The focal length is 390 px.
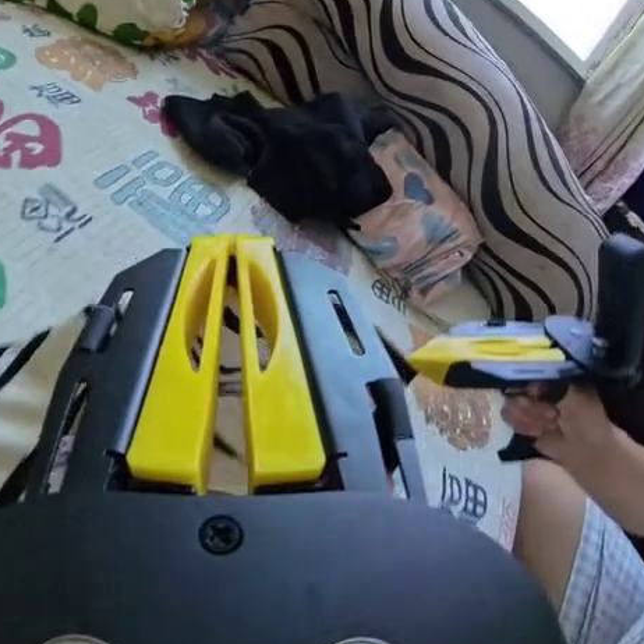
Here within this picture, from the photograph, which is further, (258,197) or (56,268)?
(258,197)

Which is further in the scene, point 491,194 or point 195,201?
point 491,194

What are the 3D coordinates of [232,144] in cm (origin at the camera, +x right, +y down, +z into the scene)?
(-12.8, -26.2, 52.9)

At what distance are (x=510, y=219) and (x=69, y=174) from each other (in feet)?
2.371

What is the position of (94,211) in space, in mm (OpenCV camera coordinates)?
(-249, -115, 367)

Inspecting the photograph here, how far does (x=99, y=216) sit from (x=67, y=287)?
10.5 centimetres

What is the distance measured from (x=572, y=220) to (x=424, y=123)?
1.147 ft

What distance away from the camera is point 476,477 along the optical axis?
1.746ft

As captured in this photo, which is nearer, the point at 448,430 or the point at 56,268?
the point at 56,268

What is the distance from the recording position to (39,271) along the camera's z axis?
0.970 ft

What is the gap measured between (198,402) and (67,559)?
3.8cm

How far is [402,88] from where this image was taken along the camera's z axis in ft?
2.281

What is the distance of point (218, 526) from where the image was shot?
0.181 feet

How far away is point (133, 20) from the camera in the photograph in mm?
563

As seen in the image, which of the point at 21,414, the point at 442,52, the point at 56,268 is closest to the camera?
the point at 21,414

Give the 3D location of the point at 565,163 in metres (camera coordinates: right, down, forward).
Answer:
(0.533, -0.294, 0.718)

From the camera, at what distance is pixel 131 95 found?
528 millimetres

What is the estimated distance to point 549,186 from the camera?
67.3 centimetres

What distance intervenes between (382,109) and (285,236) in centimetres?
43.8

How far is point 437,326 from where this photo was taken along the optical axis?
27.24 inches

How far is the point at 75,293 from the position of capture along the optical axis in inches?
12.31

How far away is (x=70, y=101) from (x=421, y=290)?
65.1 centimetres

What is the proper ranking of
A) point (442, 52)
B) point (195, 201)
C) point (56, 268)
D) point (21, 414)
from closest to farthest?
point (21, 414), point (56, 268), point (195, 201), point (442, 52)
